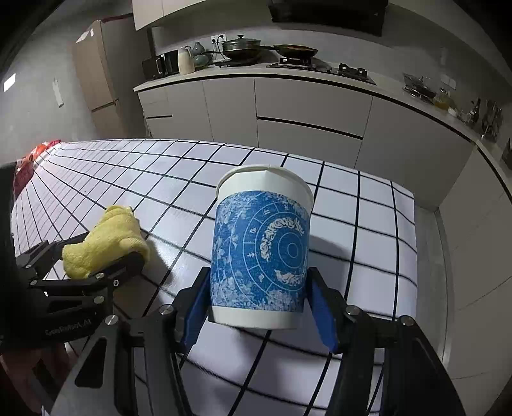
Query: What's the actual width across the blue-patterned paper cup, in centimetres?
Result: 5.2
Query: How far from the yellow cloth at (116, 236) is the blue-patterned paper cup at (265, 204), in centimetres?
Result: 11.7
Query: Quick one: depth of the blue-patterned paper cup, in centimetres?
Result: 9.9
